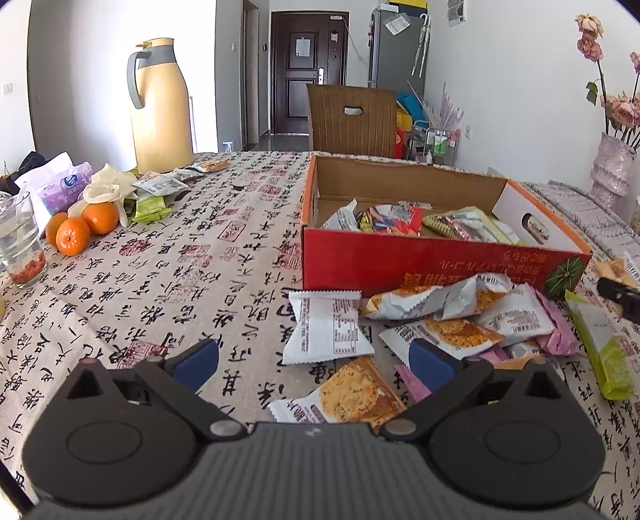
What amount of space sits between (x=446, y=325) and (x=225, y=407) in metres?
0.170

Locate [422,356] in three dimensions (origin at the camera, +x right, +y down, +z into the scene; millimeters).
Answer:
(46, 38, 117)

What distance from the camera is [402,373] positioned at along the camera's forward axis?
0.186 m

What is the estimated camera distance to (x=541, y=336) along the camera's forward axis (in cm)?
19.2

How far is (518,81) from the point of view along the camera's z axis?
1014mm

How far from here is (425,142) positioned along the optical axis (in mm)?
1910

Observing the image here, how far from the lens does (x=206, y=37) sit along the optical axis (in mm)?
1956

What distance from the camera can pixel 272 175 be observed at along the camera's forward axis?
539mm

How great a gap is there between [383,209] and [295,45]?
4767 millimetres

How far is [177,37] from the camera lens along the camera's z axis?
1918mm

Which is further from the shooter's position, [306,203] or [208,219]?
[208,219]

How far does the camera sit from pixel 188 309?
24.9 cm

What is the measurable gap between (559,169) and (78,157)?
4.268 meters

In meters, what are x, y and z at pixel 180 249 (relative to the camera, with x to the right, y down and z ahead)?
(-0.159, -0.022, 0.328)

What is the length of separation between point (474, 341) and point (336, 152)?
1115 mm

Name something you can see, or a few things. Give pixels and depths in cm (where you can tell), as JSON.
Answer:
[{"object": "chair", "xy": [352, 120], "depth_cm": 112.3}, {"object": "red cardboard box", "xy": [424, 268], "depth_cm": 24.3}, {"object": "white packet", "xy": [326, 326], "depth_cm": 21.8}, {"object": "cracker packet", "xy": [352, 396], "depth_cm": 16.1}, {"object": "glass", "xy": [18, 240]}, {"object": "yellow thermos", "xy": [160, 108], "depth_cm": 49.7}]

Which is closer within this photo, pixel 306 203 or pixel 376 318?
pixel 376 318

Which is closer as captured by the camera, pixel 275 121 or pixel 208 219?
pixel 208 219
